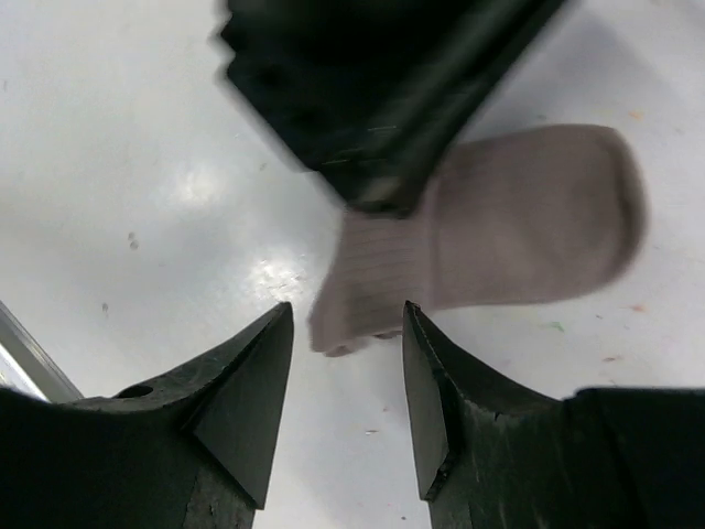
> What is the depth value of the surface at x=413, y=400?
About 0.117m.
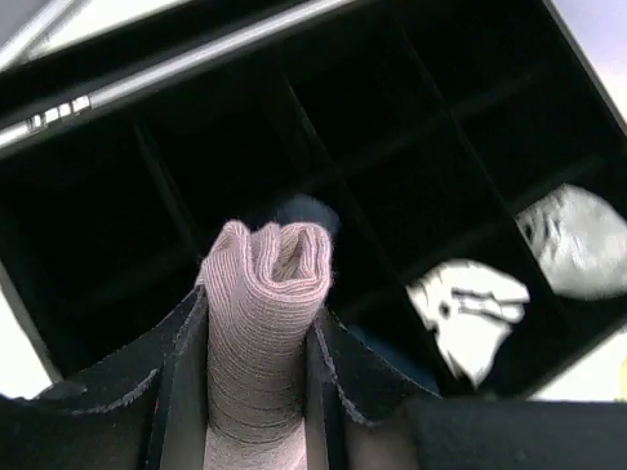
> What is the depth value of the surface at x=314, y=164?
About 0.302m.
